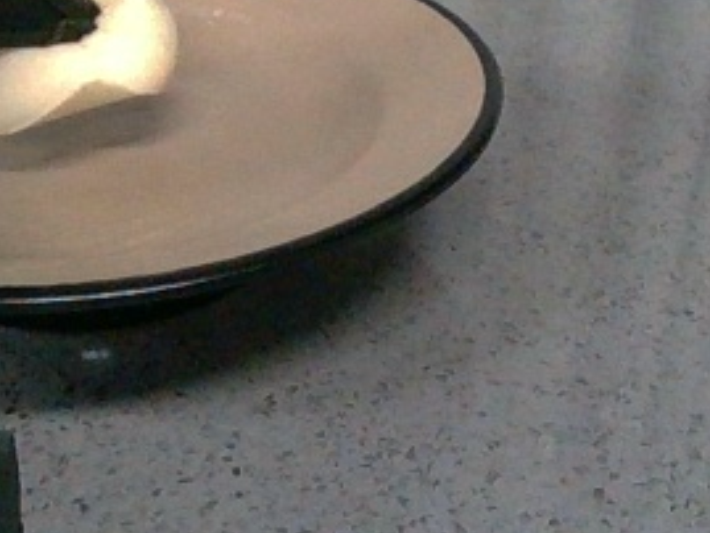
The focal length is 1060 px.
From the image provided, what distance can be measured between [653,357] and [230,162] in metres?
0.127

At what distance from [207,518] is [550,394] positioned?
85 mm

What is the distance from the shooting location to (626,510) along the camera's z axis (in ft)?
0.706

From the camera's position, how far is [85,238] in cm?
27.0

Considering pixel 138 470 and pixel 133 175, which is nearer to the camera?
pixel 138 470

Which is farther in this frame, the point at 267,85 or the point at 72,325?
the point at 267,85

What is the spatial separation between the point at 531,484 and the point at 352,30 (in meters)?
0.166

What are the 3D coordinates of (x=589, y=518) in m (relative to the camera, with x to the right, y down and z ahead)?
(0.047, 0.050, 0.213)

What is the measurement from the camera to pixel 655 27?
459 mm

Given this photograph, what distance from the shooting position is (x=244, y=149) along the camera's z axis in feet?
0.999

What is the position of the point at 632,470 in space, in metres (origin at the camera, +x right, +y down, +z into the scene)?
(0.059, 0.043, 0.225)

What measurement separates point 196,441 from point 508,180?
0.148 meters

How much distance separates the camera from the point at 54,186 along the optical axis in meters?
0.296

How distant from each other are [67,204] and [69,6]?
0.054 m

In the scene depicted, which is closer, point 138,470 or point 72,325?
point 138,470

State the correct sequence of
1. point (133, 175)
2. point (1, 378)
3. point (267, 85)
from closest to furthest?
point (1, 378) → point (133, 175) → point (267, 85)

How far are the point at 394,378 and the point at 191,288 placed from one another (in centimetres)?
7.1

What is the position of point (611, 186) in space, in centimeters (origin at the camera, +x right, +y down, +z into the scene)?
(8.1, -2.6, 33.4)

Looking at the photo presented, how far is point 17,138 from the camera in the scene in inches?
12.25

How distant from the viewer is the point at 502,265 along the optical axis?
29.3cm

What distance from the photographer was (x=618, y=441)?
0.233m

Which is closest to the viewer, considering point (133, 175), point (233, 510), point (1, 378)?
point (233, 510)

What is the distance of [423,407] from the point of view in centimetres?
24.1
